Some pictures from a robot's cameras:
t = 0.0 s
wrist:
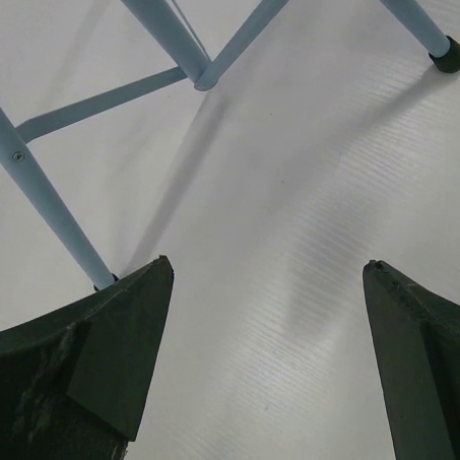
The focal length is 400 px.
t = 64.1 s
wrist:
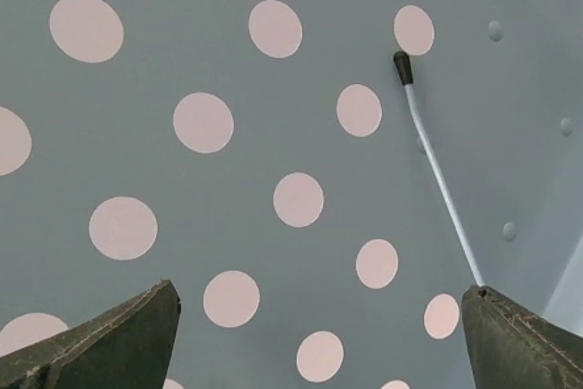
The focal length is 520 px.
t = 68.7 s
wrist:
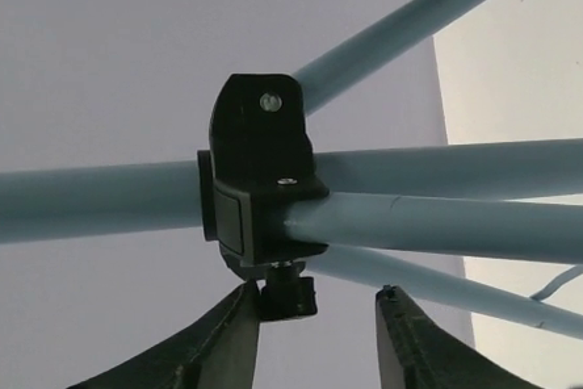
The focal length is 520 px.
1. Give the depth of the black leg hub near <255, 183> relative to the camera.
About 0.142m.
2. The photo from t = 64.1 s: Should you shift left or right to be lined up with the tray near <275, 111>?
Left.
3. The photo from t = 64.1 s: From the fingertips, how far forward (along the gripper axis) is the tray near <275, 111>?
About 0.071m.
